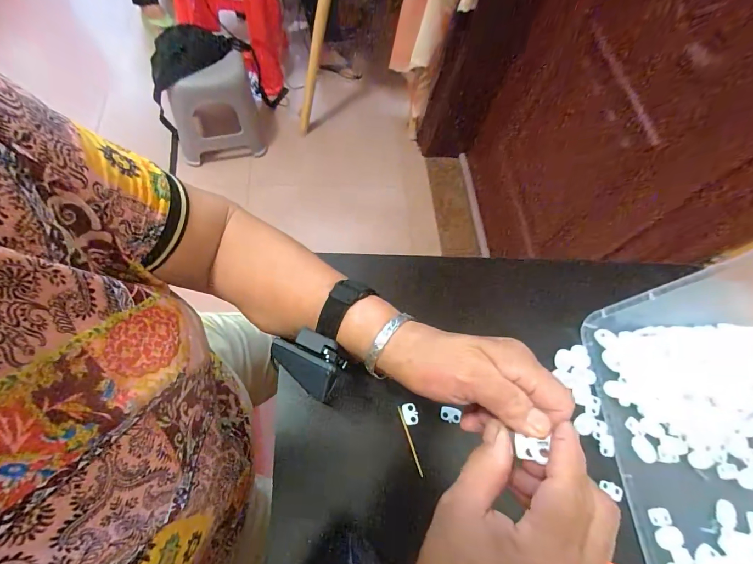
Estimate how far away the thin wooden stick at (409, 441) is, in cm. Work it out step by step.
Edge pixels: (402, 405), (423, 478)
Physical size ≈ 6.9 cm
Size in pixels = sqrt((423 - 402)^2 + (478 - 405)^2) = 76 px
Focal length ≈ 350 px
Distance = focal length * physical size / size in pixels = 350 * 6.9 / 76 = 31.8 cm
